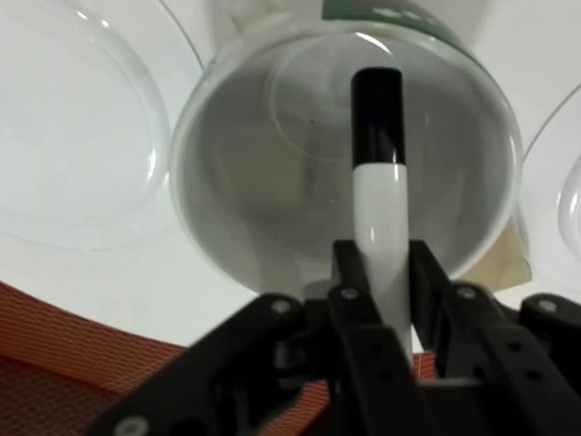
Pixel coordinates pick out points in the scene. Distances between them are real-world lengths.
Input: how far point (x=141, y=198) from point (x=531, y=356)
Output: Approximately 21.9cm.
Input: Would you say point (x=290, y=282) is behind point (x=442, y=291), depth-wise, from the camera's view? Return a boolean.
Output: True
Input: Estimate depth: point (x=531, y=356).
Output: The depth is 9.4cm.
